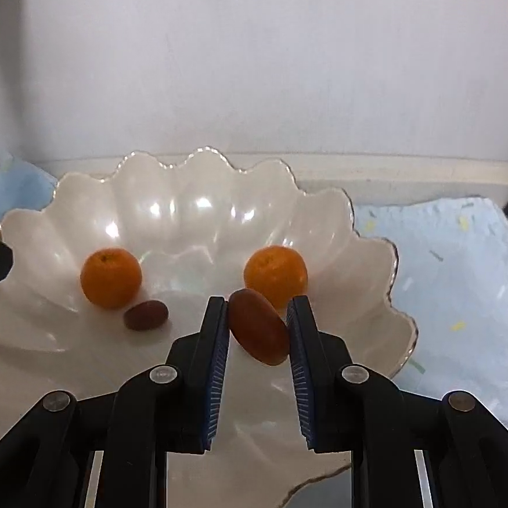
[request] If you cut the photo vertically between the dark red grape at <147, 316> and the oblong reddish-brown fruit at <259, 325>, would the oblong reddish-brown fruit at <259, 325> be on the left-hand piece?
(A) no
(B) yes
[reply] A
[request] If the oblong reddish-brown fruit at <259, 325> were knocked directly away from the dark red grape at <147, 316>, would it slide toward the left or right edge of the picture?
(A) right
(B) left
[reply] A
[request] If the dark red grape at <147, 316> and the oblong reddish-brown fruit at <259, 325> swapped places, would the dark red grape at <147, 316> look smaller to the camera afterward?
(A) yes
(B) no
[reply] B
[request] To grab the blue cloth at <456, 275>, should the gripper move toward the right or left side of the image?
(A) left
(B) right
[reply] B
